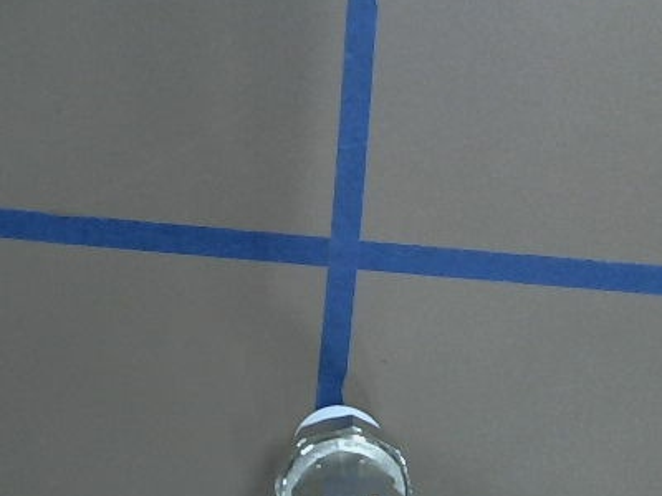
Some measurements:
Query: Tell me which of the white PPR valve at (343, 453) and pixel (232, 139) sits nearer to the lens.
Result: The white PPR valve at (343, 453), by the look of it.
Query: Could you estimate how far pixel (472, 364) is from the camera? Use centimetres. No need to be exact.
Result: Pixel (472, 364) sits about 26 centimetres away.
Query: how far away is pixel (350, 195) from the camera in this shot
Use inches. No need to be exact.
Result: Looks like 10 inches.
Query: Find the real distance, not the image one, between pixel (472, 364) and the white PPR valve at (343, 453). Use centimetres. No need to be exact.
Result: Around 7 centimetres.
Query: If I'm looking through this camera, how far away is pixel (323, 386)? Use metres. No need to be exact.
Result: Maybe 0.26 metres.
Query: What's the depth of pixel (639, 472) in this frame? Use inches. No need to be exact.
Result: About 11 inches.
